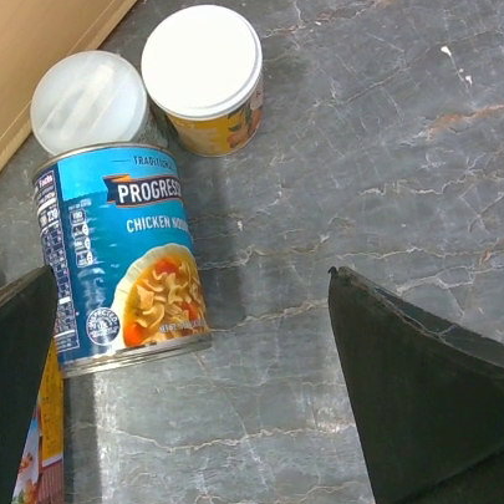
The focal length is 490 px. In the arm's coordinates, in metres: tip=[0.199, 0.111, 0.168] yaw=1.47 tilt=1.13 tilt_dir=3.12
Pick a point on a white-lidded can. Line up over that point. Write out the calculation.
White-lidded can: at (90, 100)
Spot straight below the gripper: (235, 313)
Gap right in the image ~ -0.073 m
Gap up in the image ~ 0.114 m
Image right, in the arm's axes = (cos(yaw), sin(yaw)) = (cos(1.47), sin(1.47)) = (0.101, 0.995)
Image up, in the arm's axes = (-sin(yaw), cos(yaw)) = (-0.995, 0.101)
Move = gap right * image right + gap up * image up = -0.073 * (0.101, 0.995) + 0.114 * (-0.995, 0.101) = (-0.121, -0.061) m
Target = tip + move = (0.199, 0.111) + (-0.121, -0.061) = (0.078, 0.050) m
Distance to move = sqrt((-0.121)**2 + (-0.061)**2) = 0.136 m
Lined up already (within 0.02 m)? 0.136 >= 0.02, so no
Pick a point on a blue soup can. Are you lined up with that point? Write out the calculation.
Blue soup can: at (117, 247)
Spot straight below the gripper: (235, 313)
Gap right in the image ~ -0.050 m
Gap up in the image ~ 0.028 m
Image right, in the arm's axes = (cos(yaw), sin(yaw)) = (cos(1.47), sin(1.47)) = (0.101, 0.995)
Image up, in the arm's axes = (-sin(yaw), cos(yaw)) = (-0.995, 0.101)
Move = gap right * image right + gap up * image up = -0.050 * (0.101, 0.995) + 0.028 * (-0.995, 0.101) = (-0.033, -0.047) m
Target = tip + move = (0.199, 0.111) + (-0.033, -0.047) = (0.166, 0.064) m
Distance to move = sqrt((-0.033)**2 + (-0.047)**2) = 0.057 m
Lined up (within 0.02 m)? 0.057 >= 0.02, so no
